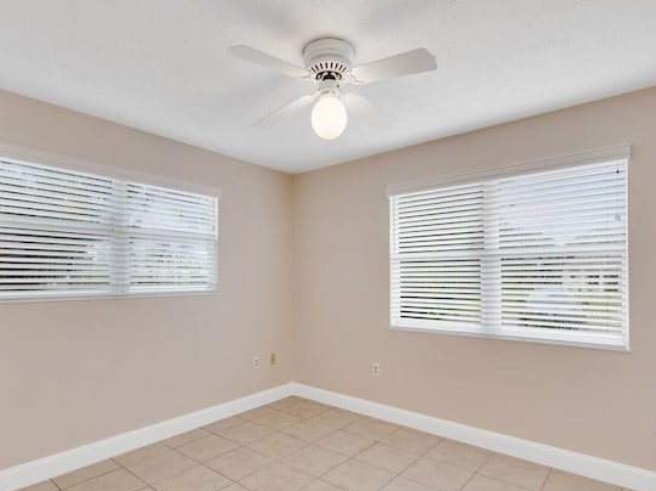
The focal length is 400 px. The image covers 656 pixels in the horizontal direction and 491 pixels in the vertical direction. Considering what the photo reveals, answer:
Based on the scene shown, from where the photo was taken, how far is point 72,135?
2738 millimetres

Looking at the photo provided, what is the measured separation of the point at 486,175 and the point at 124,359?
3106 millimetres

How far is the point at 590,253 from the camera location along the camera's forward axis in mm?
2742

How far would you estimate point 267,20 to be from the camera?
6.00 feet

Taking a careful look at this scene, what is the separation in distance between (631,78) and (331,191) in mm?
2486

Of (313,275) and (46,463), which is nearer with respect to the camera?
(46,463)

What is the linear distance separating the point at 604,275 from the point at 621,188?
56 cm

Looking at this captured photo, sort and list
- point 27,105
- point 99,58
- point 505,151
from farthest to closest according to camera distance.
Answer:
point 505,151, point 27,105, point 99,58

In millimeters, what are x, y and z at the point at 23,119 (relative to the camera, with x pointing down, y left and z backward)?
(-803, 1948, -2517)

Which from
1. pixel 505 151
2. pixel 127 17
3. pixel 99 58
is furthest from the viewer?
pixel 505 151

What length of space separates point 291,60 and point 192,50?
50cm

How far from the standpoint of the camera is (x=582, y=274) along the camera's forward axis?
9.10 feet

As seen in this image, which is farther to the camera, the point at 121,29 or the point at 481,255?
the point at 481,255

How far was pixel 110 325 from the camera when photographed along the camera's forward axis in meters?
2.88

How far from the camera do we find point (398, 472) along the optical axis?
268cm

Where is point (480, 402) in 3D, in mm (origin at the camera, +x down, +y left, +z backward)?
(1230, -1180, -3125)

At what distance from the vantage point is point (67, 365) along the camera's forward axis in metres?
2.63

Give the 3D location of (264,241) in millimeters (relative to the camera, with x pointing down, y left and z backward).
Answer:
(-40, 669, -4191)

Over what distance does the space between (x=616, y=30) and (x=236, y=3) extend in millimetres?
1754

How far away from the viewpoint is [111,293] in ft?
9.56

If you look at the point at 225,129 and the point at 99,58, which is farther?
the point at 225,129

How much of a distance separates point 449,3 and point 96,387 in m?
3.15

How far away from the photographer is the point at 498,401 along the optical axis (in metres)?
3.04
